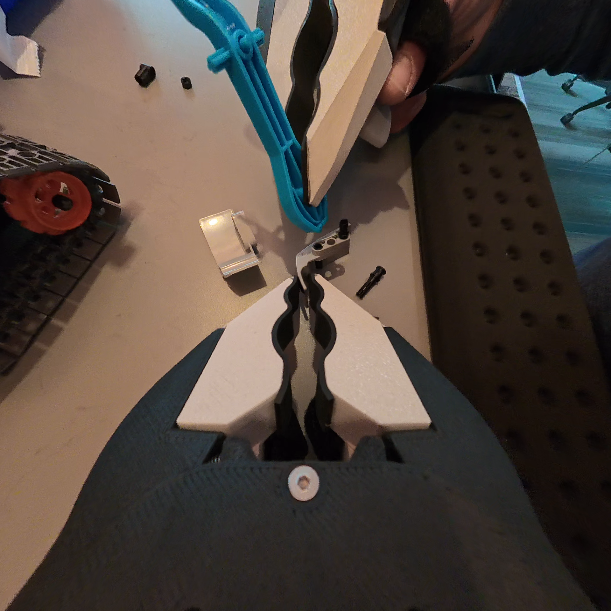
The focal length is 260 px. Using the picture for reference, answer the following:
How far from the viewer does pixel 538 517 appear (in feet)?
0.40

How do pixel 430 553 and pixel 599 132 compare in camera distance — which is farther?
pixel 599 132

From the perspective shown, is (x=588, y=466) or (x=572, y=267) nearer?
(x=588, y=466)

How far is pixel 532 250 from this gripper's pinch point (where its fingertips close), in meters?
0.15

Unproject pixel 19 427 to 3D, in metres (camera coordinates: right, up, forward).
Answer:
(-0.142, -0.060, 0.127)

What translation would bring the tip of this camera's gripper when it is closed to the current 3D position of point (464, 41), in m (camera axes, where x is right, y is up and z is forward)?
(0.094, 0.141, 0.001)

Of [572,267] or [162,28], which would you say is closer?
[572,267]

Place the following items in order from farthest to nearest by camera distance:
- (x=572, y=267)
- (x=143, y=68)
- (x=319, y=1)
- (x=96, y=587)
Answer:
1. (x=143, y=68)
2. (x=572, y=267)
3. (x=319, y=1)
4. (x=96, y=587)

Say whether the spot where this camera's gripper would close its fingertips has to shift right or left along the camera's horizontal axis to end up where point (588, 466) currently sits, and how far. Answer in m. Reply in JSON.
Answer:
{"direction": "right", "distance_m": 0.143}

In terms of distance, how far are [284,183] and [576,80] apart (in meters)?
3.36

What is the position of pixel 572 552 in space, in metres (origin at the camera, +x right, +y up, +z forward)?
(0.122, -0.113, 0.117)

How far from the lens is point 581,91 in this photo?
199.2 centimetres

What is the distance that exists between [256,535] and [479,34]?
0.26m

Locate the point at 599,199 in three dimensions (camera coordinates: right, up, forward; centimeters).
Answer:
(192.7, 69.6, 168.1)

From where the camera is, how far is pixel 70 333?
5.59 inches

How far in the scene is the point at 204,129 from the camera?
19.2 centimetres

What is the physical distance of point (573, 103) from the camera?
1.94 m

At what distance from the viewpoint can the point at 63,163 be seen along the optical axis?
120 mm

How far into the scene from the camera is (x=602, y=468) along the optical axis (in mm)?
129

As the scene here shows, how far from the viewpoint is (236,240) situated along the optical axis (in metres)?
0.17

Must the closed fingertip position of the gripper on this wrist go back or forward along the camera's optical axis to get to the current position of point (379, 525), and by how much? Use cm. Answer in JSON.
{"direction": "back", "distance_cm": 10.8}

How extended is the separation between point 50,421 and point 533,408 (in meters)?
0.25

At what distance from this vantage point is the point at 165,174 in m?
0.18

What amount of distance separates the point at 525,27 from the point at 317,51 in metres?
0.15

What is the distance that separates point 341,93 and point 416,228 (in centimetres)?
11.1

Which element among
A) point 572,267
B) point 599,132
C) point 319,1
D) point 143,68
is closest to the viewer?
point 319,1

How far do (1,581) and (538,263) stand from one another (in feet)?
1.05
